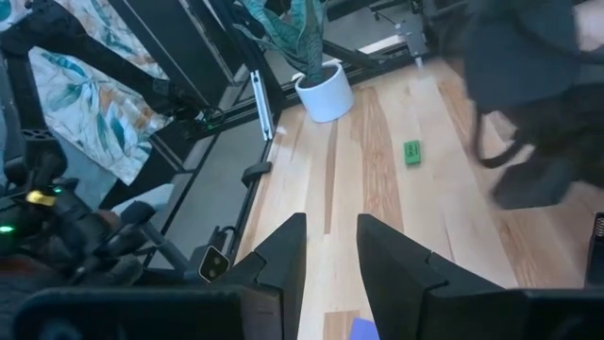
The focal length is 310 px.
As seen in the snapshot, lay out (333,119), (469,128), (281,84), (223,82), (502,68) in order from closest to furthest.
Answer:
(502,68) → (469,128) → (333,119) → (281,84) → (223,82)

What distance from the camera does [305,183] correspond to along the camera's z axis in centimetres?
48.2

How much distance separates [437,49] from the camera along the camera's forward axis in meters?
0.582

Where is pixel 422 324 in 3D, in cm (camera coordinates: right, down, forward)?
(2.4, 3.0, 6.1)

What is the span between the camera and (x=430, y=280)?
0.061 m

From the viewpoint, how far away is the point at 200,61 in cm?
329.2

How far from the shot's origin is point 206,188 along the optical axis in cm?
227.3

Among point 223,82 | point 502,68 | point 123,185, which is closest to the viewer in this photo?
point 502,68

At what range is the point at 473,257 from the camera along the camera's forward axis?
29.0 cm

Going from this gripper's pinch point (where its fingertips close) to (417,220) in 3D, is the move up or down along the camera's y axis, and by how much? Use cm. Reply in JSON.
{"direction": "down", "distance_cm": 3.6}

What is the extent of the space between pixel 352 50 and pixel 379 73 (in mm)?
73

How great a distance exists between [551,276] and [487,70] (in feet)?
0.609

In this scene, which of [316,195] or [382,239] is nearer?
[382,239]

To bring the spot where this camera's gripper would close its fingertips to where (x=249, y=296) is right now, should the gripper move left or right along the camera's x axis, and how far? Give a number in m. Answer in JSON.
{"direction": "left", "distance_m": 0.017}

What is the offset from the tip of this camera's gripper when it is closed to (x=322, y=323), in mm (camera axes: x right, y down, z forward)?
(9, 133, 198)

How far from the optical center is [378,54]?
66.6 cm

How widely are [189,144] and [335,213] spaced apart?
104.84 inches

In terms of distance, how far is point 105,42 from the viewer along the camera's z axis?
2.266 meters

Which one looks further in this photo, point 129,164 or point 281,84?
point 129,164

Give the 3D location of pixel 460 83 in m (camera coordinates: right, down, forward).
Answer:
(0.254, -0.144, 0.495)

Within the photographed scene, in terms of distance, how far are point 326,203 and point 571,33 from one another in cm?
31.0

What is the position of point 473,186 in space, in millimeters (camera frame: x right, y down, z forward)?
(192, 16, 345)

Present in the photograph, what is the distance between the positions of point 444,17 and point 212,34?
372.1 centimetres

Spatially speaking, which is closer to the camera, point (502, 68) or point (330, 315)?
point (502, 68)

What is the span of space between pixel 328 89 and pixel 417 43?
0.214 m

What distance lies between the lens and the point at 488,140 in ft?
1.262

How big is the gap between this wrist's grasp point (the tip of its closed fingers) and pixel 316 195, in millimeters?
341
